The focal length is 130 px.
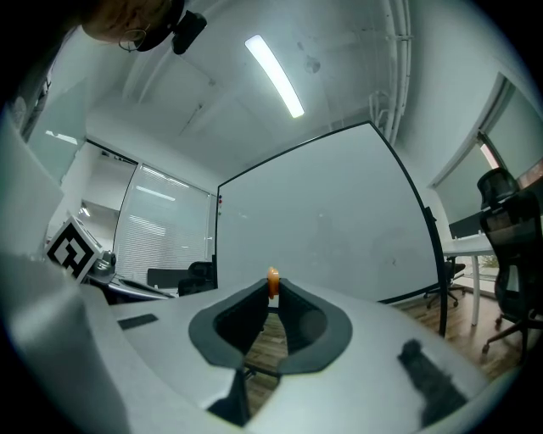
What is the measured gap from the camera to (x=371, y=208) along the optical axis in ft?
1.54

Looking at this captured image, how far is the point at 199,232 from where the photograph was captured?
2.08 meters

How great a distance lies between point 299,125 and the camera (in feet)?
8.13

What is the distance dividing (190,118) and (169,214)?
75.52 inches

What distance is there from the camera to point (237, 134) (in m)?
2.56

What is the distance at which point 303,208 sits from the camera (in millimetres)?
625

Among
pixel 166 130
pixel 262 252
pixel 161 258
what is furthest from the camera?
pixel 166 130

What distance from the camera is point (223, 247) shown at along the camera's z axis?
82.3 cm

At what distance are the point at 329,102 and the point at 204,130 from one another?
2.64 meters

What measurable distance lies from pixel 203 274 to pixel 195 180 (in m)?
1.91

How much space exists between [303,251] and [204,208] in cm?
226.0

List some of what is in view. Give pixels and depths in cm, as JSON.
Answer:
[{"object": "magnet", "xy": [272, 283], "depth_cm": 10.7}, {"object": "bare whiteboard", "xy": [322, 229], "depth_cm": 55.2}]

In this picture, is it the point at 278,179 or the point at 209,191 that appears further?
the point at 209,191

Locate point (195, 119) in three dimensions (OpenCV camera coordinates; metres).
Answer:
(-1.576, -1.968, 1.983)

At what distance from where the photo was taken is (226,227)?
862 mm

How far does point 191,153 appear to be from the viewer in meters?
2.23

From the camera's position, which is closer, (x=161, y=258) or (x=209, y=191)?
(x=161, y=258)

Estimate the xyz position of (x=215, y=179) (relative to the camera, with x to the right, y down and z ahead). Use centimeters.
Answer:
(-131.4, -83.4, 267.6)
